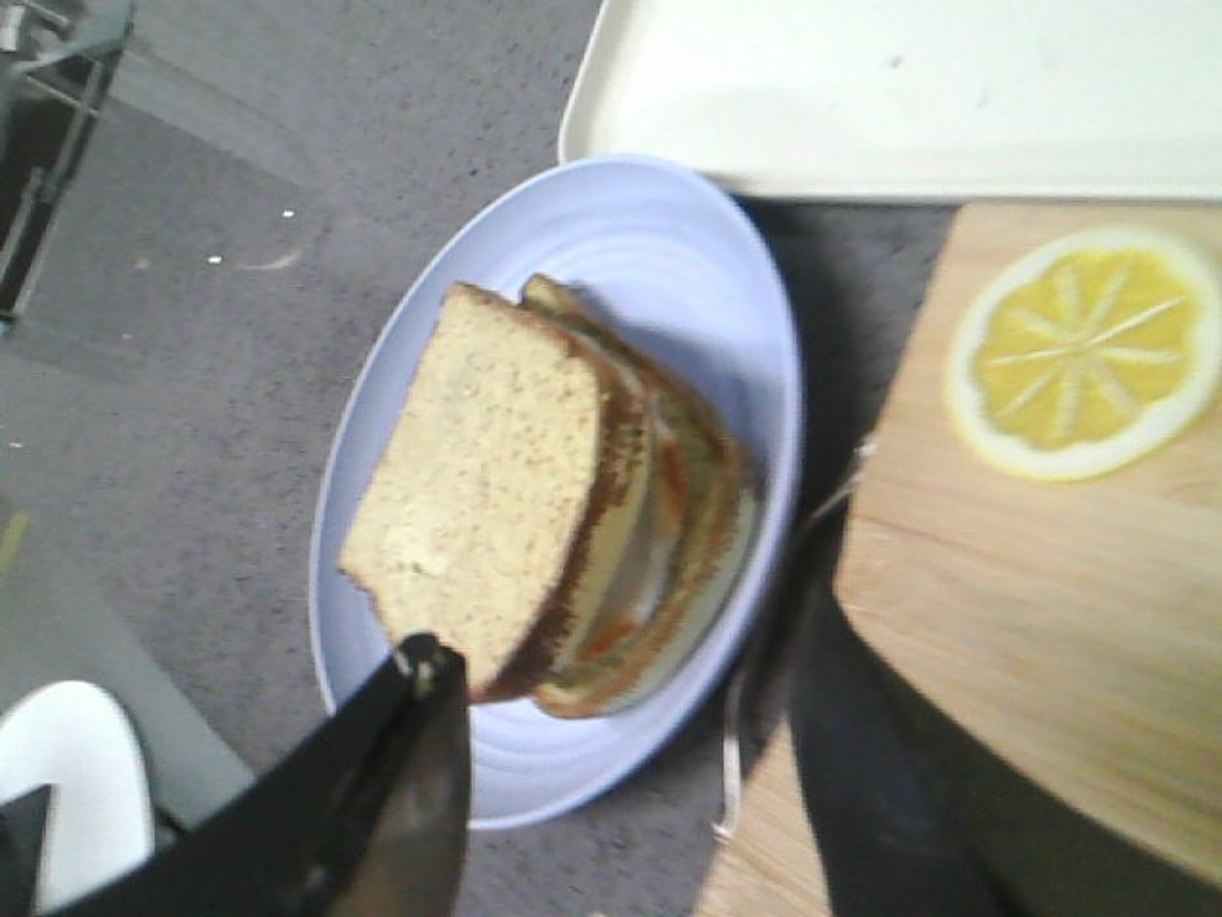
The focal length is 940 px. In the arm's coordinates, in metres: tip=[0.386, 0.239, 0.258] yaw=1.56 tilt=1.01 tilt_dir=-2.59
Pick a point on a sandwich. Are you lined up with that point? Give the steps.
Sandwich: pixel (554, 520)
Spot straight below the gripper: (1026, 773)
Offset right in the picture ~ -0.088 m
Offset up in the picture ~ 0.065 m
Picture right, in the arm's axes = (cos(yaw), sin(yaw)) = (cos(1.56), sin(1.56)) = (0.011, 1.000)
Picture up, in the arm's axes = (-sin(yaw), cos(yaw)) = (-1.000, 0.011)
Move = offset right * picture right + offset up * picture up = -0.088 * (0.011, 1.000) + 0.065 * (-1.000, 0.011) = (-0.066, -0.087) m
Goal = tip + move = (0.386, 0.239) + (-0.066, -0.087) = (0.320, 0.152) m
Length of the move = sqrt((-0.066)**2 + (-0.087)**2) = 0.109 m
Lined up (within 0.02 m)? 0.109 >= 0.02, so no
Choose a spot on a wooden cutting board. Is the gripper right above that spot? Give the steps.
Wooden cutting board: pixel (1051, 612)
Spot straight below the gripper: (1026, 773)
Offset right in the picture ~ 0.017 m
Offset up in the picture ~ 0.030 m
Picture right, in the arm's axes = (cos(yaw), sin(yaw)) = (cos(1.56), sin(1.56)) = (0.011, 1.000)
Picture up, in the arm's axes = (-sin(yaw), cos(yaw)) = (-1.000, 0.011)
Move = offset right * picture right + offset up * picture up = 0.017 * (0.011, 1.000) + 0.030 * (-1.000, 0.011) = (-0.030, 0.017) m
Goal = tip + move = (0.386, 0.239) + (-0.030, 0.017) = (0.356, 0.256) m
Length of the move = sqrt((-0.030)**2 + 0.017**2) = 0.034 m
Lined up (within 0.02 m)? 0.034 >= 0.02, so no
